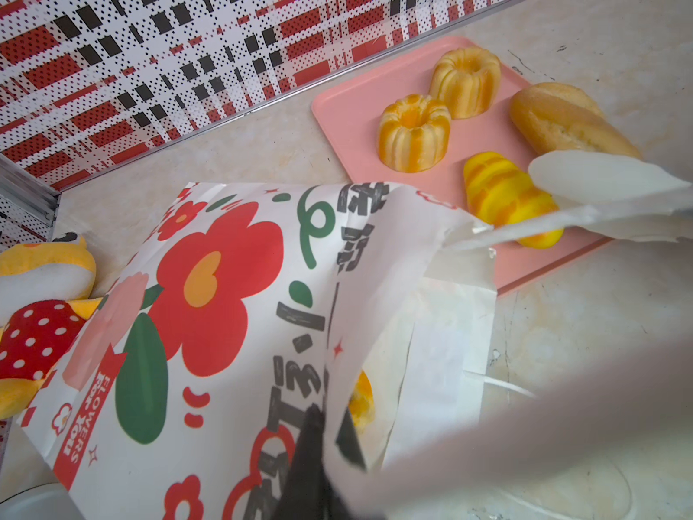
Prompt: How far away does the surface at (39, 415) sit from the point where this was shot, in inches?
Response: 5.9

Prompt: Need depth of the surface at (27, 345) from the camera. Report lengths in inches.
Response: 10.4

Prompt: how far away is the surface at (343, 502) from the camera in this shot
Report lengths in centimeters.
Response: 5.7

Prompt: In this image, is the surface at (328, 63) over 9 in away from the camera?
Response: Yes

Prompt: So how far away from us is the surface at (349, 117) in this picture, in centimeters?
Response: 43.4

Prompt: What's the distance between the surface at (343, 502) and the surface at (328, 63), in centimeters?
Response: 61.0

